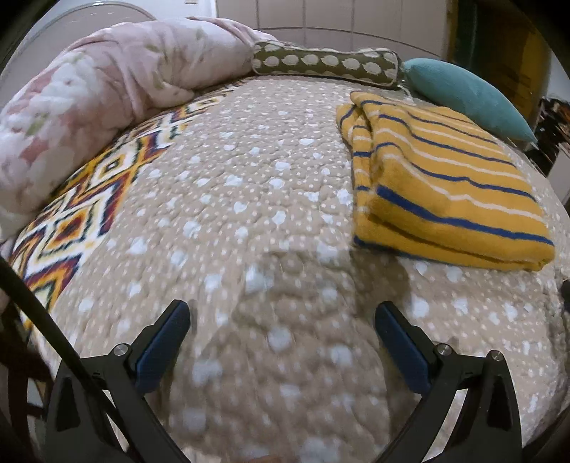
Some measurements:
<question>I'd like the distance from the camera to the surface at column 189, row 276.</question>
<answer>Around 13.1 cm.</answer>
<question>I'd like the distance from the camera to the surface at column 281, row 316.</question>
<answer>Around 11.8 cm.</answer>
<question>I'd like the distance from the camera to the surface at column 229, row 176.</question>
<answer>Around 19.9 cm.</answer>
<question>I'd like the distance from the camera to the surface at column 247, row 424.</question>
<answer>Around 7.8 cm.</answer>
